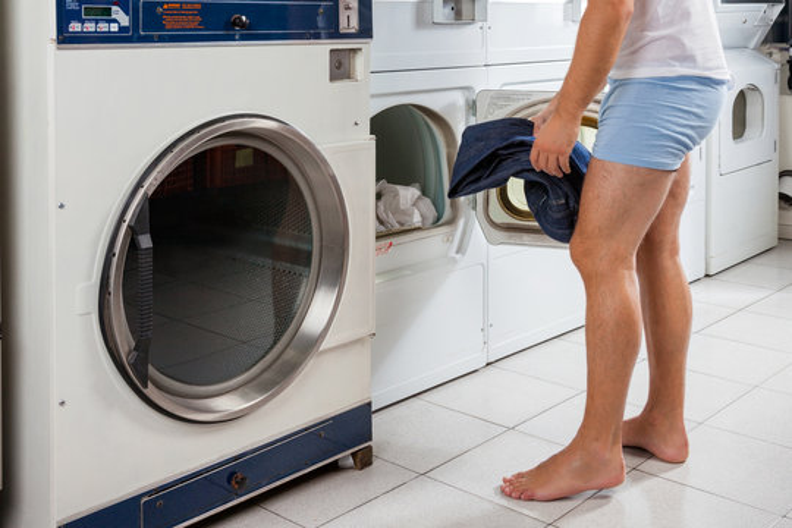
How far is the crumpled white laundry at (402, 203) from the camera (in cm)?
279.9
